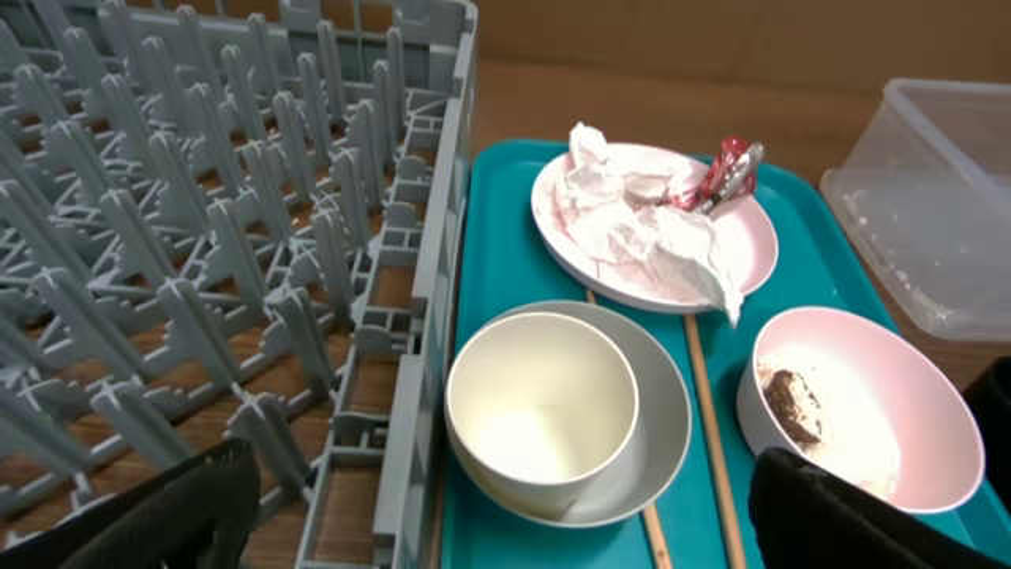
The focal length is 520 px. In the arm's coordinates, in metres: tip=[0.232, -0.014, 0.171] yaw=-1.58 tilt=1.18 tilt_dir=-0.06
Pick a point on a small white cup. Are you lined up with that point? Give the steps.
Small white cup: at (537, 394)
Where the gripper would land, going straight down: below the image
Offset right in the image ≈ 0.026 m
Offset up in the image ≈ 0.072 m
Image right, in the arm's axes = (cos(yaw), sin(yaw)) = (cos(-1.58), sin(-1.58)) = (-0.009, -1.000)
Image up, in the arm's axes = (-sin(yaw), cos(yaw)) = (1.000, -0.009)
Move = offset right × image right + offset up × image up = 0.026 × (-0.009, -1.000) + 0.072 × (1.000, -0.009) = (0.072, -0.027) m
New position = tip + move = (0.232, -0.014) + (0.072, -0.027) = (0.304, -0.041) m
Length of the move = √(0.072² + (-0.027)²) = 0.077 m
Lined up (within 0.02 m)? 0.077 ≥ 0.02, so no
